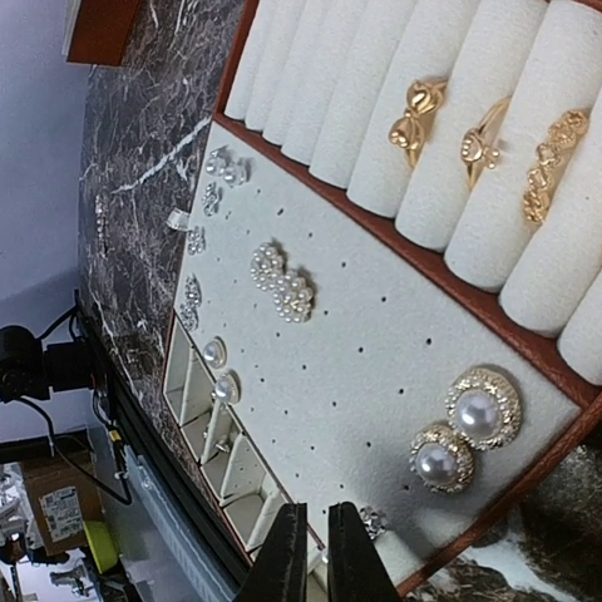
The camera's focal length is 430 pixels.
If someone looks at this photo as it is, which side, left or right, should they search for the jewelry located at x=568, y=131? Answer: Right.
Moving sideways at a steady speed, the jewelry would exit the picture slowest by heading which way, left or right? Answer: Left.
